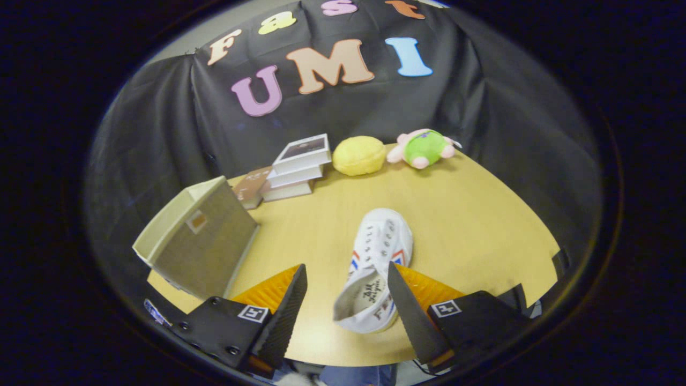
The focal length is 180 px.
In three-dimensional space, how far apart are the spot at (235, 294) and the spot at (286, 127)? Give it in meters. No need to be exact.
0.96m

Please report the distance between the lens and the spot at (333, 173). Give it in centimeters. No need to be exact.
61cm

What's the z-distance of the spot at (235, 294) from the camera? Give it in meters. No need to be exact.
0.26m

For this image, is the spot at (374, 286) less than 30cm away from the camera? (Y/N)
Y

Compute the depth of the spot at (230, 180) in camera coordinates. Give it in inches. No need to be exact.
34in

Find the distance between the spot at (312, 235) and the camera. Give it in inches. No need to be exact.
15in

